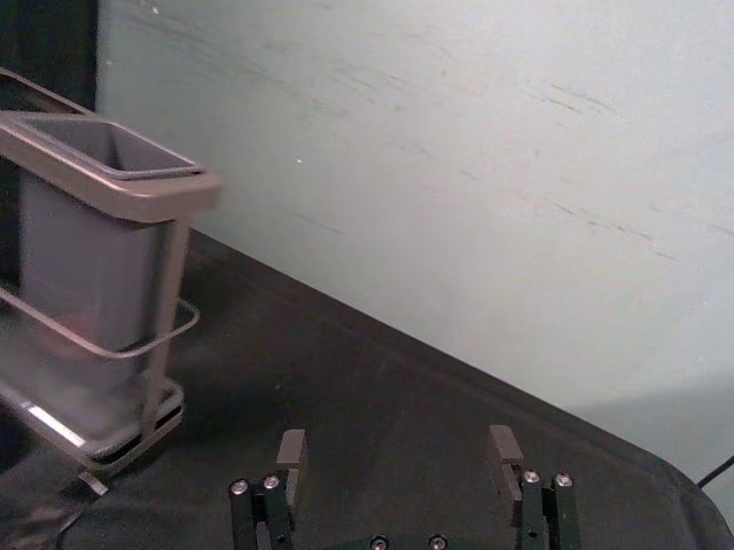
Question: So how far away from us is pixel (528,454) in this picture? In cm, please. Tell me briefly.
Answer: Pixel (528,454) sits 36.9 cm from the camera.

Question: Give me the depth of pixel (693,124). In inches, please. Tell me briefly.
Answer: The range from the camera to pixel (693,124) is 22.7 in.

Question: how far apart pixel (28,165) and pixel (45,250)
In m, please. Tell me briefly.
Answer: Measured point to point, pixel (28,165) and pixel (45,250) are 0.045 m apart.

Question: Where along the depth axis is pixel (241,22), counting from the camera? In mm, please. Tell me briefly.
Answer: Relative to the camera, pixel (241,22) sits at a depth of 717 mm.

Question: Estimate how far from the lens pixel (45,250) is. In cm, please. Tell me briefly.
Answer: Seen from the camera, pixel (45,250) lies at a depth of 20.7 cm.

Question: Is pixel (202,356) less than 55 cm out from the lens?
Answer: yes

